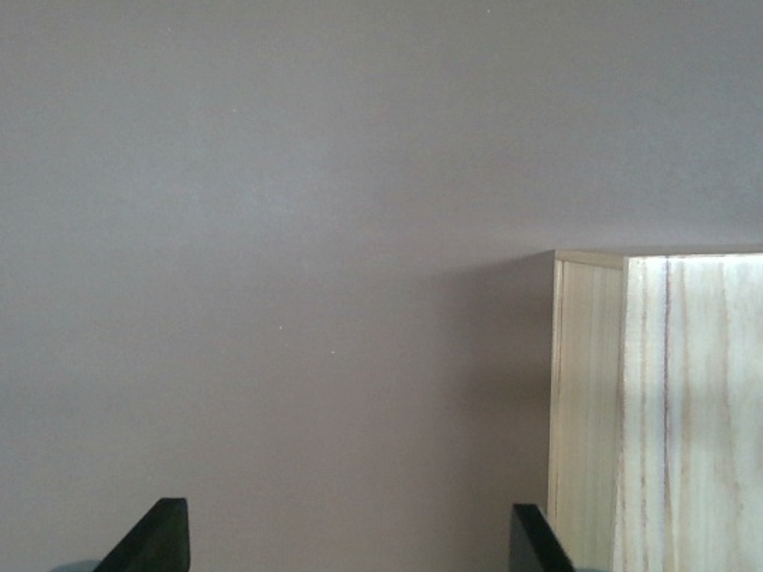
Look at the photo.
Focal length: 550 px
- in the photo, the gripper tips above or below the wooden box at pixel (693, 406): below
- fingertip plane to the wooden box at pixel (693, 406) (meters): 0.241
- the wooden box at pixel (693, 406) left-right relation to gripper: right
